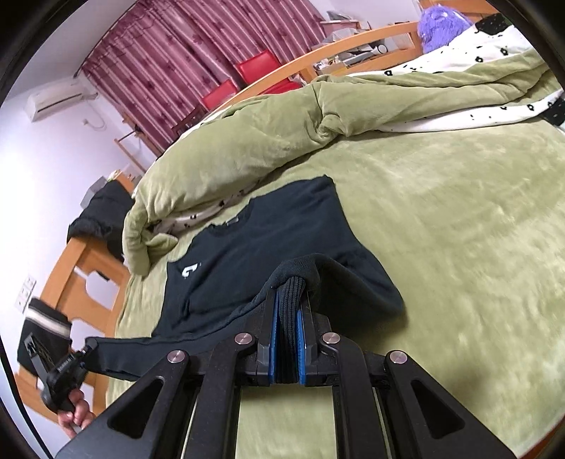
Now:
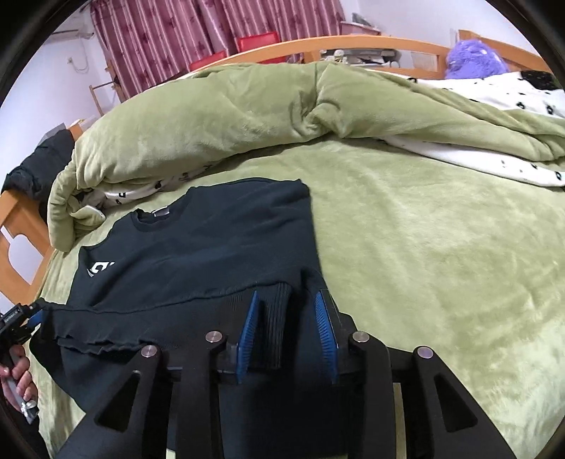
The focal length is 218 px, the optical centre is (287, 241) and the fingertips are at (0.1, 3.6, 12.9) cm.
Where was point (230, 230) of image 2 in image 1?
[288, 214]
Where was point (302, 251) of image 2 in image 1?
[335, 214]
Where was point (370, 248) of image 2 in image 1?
[374, 203]
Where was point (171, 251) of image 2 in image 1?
[251, 239]
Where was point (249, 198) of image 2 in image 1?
[295, 194]
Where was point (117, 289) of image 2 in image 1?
[210, 278]
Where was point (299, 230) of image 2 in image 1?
[331, 202]
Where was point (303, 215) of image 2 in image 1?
[331, 194]
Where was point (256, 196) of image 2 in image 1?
[299, 191]
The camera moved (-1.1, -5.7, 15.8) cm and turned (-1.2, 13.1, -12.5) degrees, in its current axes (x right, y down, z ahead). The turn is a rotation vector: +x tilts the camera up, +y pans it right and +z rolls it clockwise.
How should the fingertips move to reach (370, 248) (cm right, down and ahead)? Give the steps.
Same point in image 1: (374, 203)
Lens distortion: too large to triangulate
Depth by eye ≈ 23.2 cm
Right of the camera ≈ 9.3 cm
Down from the camera ≈ 0.8 cm
From the fingertips = (right, down, depth) − fingertips = (9.3, 0.8, 23.2) − (0.1, 3.6, 12.9) = (9.2, -2.8, 10.3) cm
Would the fingertips close on that exact spot? no
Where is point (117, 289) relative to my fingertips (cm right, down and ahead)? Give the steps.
Same point in image 1: (210, 278)
Lens distortion: too large to triangulate
Depth by eye ≈ 23.4 cm
Right of the camera ≈ -24.1 cm
Down from the camera ≈ 6.9 cm
From the fingertips = (right, down, depth) − fingertips = (-24.1, 6.9, 23.4) − (0.1, 3.6, 12.9) = (-24.2, 3.3, 10.5) cm
Would the fingertips close on that exact spot? no
